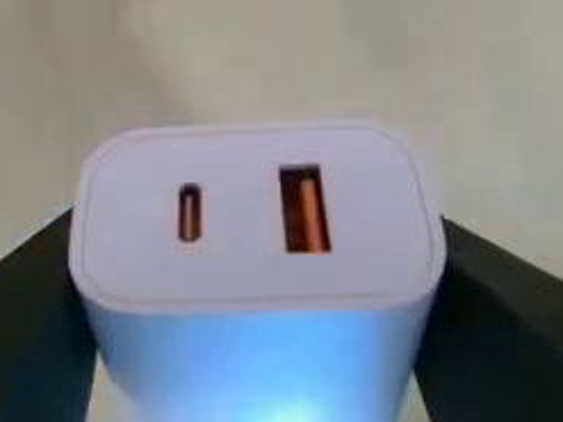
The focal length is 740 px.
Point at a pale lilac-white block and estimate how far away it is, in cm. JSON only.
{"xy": [256, 256], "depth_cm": 8.4}
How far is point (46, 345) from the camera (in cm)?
7.4
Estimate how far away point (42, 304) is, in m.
0.075
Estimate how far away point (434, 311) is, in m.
0.088
